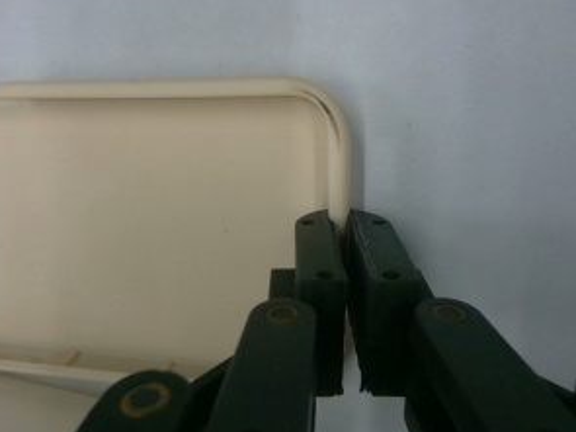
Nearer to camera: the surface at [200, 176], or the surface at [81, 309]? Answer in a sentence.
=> The surface at [200, 176] is closer to the camera.
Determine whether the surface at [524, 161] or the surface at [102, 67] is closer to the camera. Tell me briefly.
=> The surface at [524, 161], it seems.
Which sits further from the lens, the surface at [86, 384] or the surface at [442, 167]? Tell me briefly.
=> Farther: the surface at [86, 384]
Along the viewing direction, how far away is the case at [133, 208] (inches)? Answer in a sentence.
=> The camera is 4.4 inches from the case at [133, 208].
